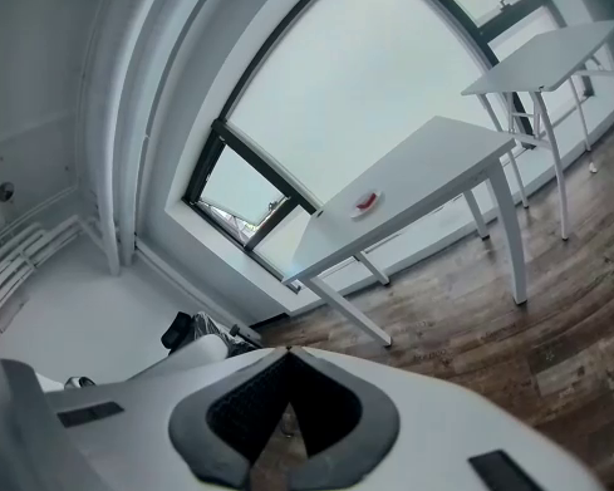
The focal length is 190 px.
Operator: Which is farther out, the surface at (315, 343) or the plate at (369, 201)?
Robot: the surface at (315, 343)
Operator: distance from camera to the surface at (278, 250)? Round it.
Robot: 1.9 meters
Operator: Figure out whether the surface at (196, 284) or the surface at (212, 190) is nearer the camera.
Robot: the surface at (212, 190)
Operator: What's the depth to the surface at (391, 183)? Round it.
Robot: 0.6 meters
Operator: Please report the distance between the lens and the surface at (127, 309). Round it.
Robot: 1.5 meters
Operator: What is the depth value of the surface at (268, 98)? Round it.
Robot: 1.1 meters
